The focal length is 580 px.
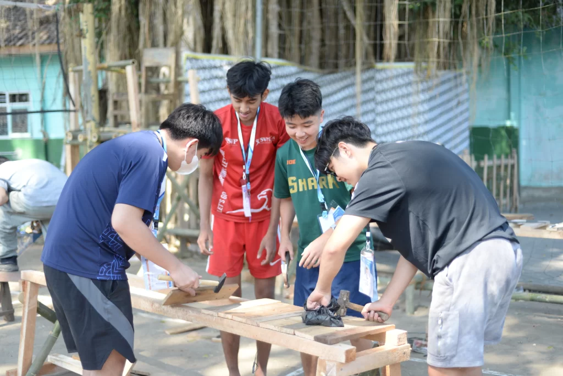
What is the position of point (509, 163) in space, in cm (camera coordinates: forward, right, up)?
(1080, 426, 45)

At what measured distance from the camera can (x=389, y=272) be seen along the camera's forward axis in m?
5.91

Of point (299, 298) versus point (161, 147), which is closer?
point (161, 147)

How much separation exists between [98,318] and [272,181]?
1.58m

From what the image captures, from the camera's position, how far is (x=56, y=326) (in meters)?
3.72

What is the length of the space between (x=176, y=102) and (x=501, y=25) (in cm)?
575

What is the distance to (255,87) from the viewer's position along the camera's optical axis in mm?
3426

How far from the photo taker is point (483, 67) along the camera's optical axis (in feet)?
26.7

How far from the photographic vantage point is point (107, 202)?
248 centimetres

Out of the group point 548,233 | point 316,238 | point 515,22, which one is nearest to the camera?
point 316,238

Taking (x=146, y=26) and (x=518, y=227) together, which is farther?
(x=146, y=26)

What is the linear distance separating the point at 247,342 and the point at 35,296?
181cm

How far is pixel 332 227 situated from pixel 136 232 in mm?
1075

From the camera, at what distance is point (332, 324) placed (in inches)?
101

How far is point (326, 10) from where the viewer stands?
9773 mm

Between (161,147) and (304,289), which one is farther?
(304,289)

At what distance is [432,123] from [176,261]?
8513mm

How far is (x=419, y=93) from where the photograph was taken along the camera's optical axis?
990cm

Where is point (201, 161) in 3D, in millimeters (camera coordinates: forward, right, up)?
(3730, -516, 174)

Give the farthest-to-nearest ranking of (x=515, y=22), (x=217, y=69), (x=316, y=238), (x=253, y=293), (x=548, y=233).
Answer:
(x=515, y=22) > (x=217, y=69) > (x=253, y=293) > (x=548, y=233) > (x=316, y=238)

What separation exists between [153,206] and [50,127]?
10.7 m

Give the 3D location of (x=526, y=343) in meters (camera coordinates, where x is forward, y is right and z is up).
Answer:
(4.58, 1.94, -1.23)

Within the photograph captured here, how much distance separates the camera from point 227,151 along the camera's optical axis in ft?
12.0
